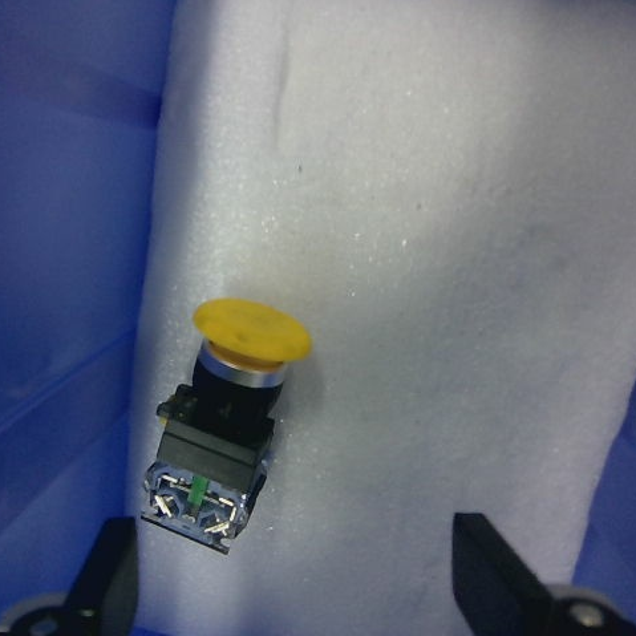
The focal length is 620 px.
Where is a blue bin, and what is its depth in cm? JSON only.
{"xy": [23, 104], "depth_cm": 13.2}
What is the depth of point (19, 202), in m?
0.14
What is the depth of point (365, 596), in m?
0.23
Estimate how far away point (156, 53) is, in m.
0.19
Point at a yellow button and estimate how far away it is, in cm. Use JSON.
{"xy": [256, 331], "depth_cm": 19.6}
